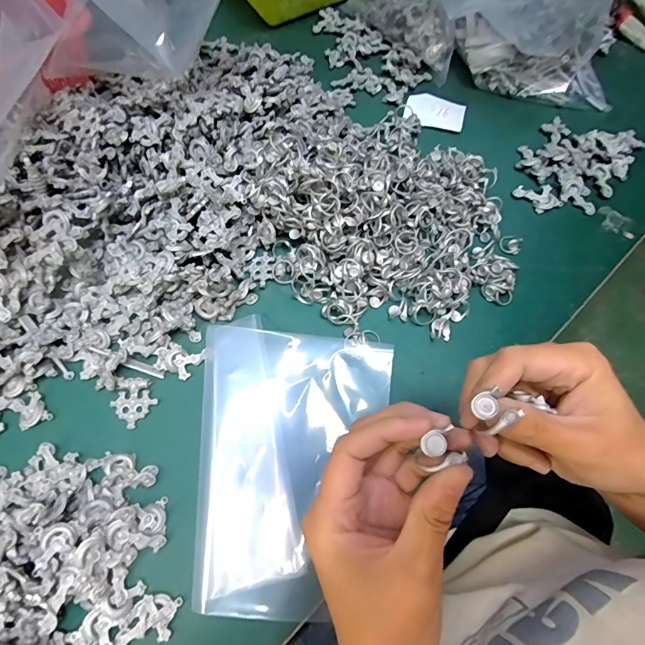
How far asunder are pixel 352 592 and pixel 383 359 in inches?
8.35

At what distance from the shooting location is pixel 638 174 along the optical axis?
46.1cm

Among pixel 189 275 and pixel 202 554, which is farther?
pixel 189 275

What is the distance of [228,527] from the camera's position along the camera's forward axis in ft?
1.067

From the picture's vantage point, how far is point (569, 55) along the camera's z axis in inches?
19.99

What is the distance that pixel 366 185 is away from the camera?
411mm

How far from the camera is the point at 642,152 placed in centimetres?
47.1

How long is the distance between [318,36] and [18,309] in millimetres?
530

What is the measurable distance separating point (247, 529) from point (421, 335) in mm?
230

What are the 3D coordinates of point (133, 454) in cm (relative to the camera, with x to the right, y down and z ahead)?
(-16.5, 11.5, 35.3)

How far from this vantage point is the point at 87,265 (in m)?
0.386

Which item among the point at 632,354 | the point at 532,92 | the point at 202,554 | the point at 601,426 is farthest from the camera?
the point at 632,354

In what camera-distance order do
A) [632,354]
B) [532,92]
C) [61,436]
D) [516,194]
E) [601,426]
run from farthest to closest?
[632,354] → [532,92] → [516,194] → [61,436] → [601,426]

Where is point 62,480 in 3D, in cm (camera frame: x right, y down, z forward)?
(-21.4, 13.0, 33.2)

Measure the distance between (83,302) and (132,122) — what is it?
0.630 feet

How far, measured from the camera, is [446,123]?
19.88 inches

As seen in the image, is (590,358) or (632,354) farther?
(632,354)

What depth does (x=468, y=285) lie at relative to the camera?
0.404m

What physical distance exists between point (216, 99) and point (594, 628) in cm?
53.0

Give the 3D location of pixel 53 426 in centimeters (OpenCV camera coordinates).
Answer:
(-24.2, 9.3, 36.4)

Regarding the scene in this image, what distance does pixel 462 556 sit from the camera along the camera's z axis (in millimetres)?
363

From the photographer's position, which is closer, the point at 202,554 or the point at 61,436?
the point at 202,554

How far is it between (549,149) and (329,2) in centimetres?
41.2
